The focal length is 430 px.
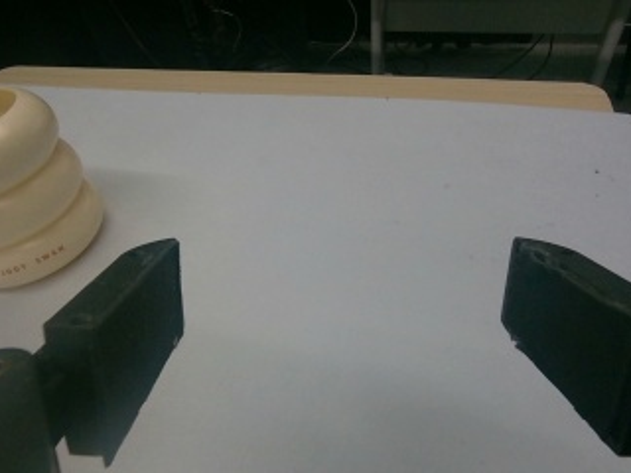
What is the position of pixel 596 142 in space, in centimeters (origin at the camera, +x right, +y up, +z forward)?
(20.8, 7.0, 32.2)

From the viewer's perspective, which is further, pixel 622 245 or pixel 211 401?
pixel 622 245

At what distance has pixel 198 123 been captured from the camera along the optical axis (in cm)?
40.0

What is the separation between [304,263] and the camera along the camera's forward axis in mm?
262

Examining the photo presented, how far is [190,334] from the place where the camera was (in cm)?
23.2

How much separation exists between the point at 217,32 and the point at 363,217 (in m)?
1.84

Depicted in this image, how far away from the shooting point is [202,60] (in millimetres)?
1665

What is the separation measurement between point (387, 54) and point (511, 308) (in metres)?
1.99

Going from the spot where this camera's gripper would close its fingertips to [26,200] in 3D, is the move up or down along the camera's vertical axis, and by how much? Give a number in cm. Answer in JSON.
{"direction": "up", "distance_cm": 2.9}

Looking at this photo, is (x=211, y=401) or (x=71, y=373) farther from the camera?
(x=211, y=401)

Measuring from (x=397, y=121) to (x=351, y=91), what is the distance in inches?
4.38

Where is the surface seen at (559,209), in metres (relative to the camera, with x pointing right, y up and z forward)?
(0.155, 0.017, 0.276)

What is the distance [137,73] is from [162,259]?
1.866 ft

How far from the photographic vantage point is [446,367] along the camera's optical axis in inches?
8.12

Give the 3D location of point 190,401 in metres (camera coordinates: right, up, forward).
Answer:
(-0.061, -0.080, 0.204)

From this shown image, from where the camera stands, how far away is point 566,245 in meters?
0.25

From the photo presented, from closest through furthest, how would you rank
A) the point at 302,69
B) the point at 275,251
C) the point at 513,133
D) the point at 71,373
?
the point at 71,373, the point at 275,251, the point at 513,133, the point at 302,69

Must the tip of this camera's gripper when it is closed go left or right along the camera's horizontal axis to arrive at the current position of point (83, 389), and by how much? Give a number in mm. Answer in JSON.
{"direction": "left", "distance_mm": 40}

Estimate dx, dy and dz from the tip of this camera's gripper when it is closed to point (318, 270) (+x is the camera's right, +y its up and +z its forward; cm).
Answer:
(-0.4, -1.2, 14.4)

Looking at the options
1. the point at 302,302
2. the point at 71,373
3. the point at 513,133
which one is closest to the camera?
the point at 71,373

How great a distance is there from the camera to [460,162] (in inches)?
12.55

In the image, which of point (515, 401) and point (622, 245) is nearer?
point (515, 401)

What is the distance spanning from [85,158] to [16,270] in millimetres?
156

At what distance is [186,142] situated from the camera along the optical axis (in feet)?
1.24

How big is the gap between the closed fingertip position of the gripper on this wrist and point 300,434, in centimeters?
11.1

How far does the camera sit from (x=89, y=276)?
0.879ft

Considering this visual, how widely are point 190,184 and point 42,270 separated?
12.0 cm
